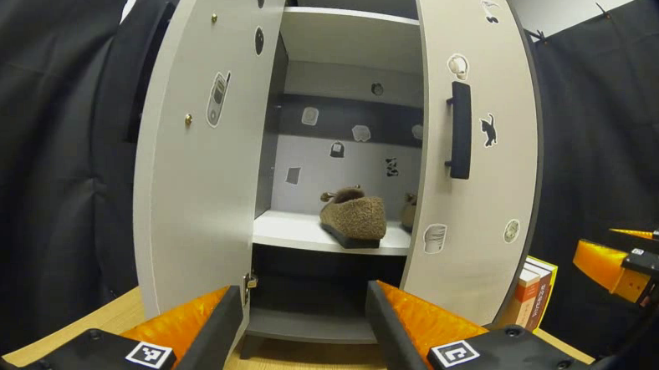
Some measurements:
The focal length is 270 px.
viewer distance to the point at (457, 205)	376 millimeters
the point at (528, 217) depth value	402 millimeters
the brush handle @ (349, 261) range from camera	not in this picture
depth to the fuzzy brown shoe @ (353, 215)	397 millimeters
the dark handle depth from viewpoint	333 millimeters
